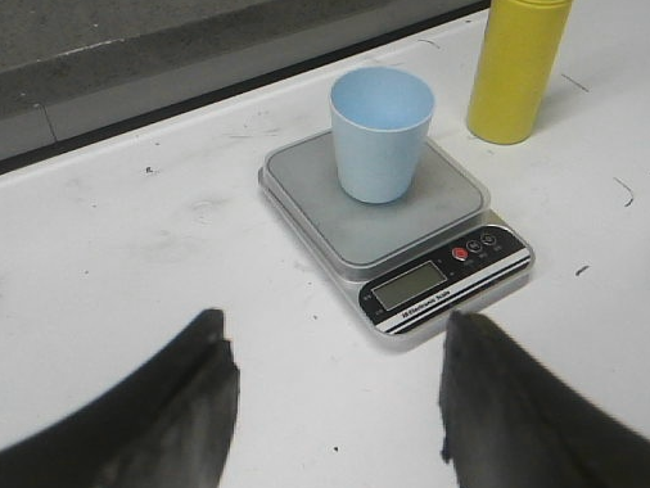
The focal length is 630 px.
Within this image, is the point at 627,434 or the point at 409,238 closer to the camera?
the point at 627,434

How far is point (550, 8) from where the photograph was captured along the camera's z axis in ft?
1.577

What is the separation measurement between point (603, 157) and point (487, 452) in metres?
0.545

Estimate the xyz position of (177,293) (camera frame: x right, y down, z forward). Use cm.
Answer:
(-10.8, 3.6, 47.3)

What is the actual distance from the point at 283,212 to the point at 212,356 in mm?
398

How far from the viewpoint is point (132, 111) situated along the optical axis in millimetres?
592

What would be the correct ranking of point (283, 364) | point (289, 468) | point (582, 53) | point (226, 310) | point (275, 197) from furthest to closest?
point (582, 53) → point (275, 197) → point (226, 310) → point (283, 364) → point (289, 468)

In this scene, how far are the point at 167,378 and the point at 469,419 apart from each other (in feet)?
0.165

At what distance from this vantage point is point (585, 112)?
62.2 centimetres

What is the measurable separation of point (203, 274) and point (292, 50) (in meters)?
0.278

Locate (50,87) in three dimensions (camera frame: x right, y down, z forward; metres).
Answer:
(-0.227, -0.130, 0.527)

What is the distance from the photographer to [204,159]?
1.874ft

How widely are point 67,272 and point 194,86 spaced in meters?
0.223

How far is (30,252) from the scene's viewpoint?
1.636 feet

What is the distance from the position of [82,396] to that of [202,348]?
13.92 inches

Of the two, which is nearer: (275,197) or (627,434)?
(627,434)

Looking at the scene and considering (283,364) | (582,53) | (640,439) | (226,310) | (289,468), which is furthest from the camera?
(582,53)

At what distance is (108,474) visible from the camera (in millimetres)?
69

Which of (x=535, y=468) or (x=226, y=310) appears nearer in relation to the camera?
(x=535, y=468)

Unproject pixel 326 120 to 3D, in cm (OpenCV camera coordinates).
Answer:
(0.2, -12.1, 61.1)

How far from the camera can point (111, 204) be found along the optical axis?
0.533 m

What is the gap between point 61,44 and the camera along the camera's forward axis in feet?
1.719

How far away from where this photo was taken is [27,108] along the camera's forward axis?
1.740ft
